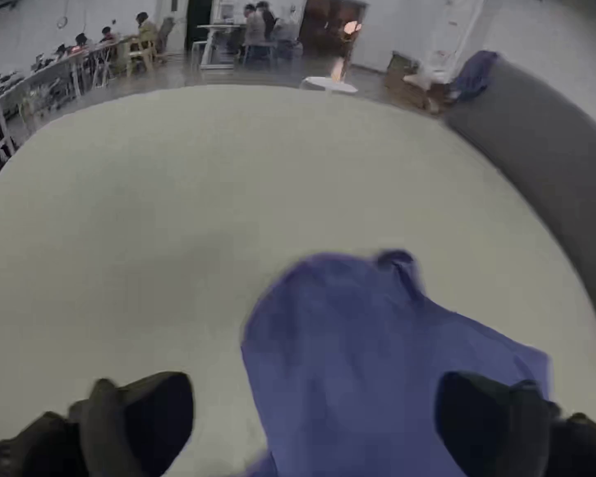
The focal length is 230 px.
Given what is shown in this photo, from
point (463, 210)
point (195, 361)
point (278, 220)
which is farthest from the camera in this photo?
point (463, 210)

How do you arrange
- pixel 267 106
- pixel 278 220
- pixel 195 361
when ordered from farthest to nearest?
pixel 267 106, pixel 278 220, pixel 195 361

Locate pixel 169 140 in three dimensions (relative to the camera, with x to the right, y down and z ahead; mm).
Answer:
(-256, -200, 403)

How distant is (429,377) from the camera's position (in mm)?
192

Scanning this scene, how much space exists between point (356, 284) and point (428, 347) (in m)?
0.112

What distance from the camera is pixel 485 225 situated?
39.3 centimetres

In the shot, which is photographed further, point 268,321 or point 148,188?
point 148,188

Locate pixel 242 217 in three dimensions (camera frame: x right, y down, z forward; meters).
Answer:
(-0.071, -0.027, 0.298)

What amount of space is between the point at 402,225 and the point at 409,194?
97 mm

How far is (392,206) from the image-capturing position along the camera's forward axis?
0.363 meters

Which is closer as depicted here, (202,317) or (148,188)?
(202,317)

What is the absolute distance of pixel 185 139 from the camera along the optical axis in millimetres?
409

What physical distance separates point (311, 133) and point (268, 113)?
0.135 meters

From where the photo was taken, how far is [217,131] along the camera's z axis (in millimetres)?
437

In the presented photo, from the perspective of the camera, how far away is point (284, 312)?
0.227m

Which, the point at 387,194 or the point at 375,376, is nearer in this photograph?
the point at 375,376

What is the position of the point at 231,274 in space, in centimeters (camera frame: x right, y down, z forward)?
(-7.3, 3.8, 24.5)

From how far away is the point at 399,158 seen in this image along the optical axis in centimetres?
48.5

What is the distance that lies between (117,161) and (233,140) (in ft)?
0.764

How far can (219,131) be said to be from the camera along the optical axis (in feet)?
1.442

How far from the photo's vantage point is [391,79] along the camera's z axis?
140.14 inches

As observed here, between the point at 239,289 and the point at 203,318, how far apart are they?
1.88 inches

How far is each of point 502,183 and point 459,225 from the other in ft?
1.633
